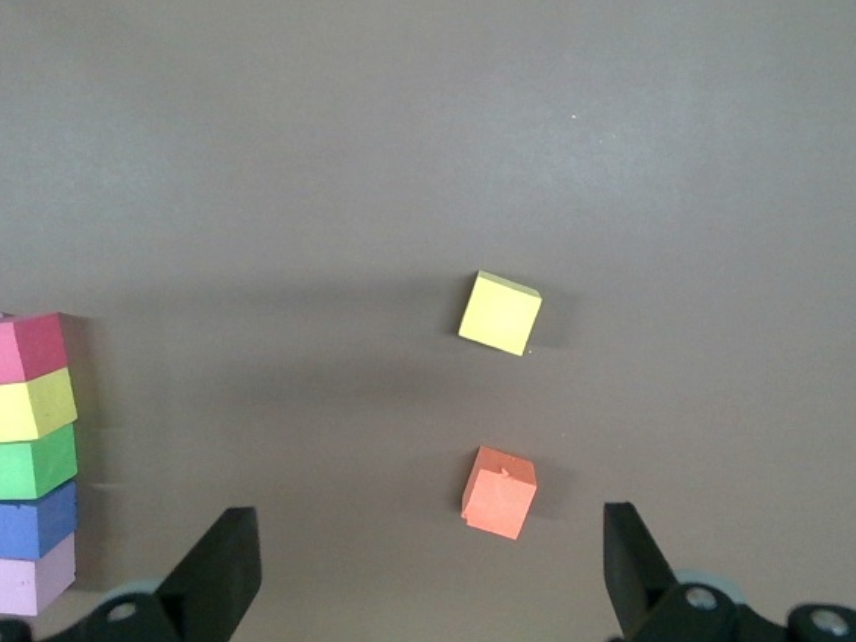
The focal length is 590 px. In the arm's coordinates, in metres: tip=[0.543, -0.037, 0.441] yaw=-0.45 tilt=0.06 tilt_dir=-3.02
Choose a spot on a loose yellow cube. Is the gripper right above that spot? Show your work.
Loose yellow cube: pixel (499, 312)
Where the gripper would land: (476, 302)
Error right in the image ~ 0.021 m
Error up in the image ~ -0.010 m
Image right, in the arm's axes = (cos(yaw), sin(yaw)) = (cos(-0.45), sin(-0.45)) = (0.900, -0.435)
Image up, in the arm's axes = (-sin(yaw), cos(yaw)) = (0.435, 0.900)
Move = error right * image right + error up * image up = 0.021 * (0.900, -0.435) + (-0.010) * (0.435, 0.900) = (0.015, -0.018) m
New position = tip + move = (0.543, -0.037) + (0.015, -0.018) = (0.558, -0.055) m
Length of the move = sqrt(0.015**2 + (-0.018)**2) = 0.023 m
Lined up (within 0.02 m)? 0.023 >= 0.02, so no
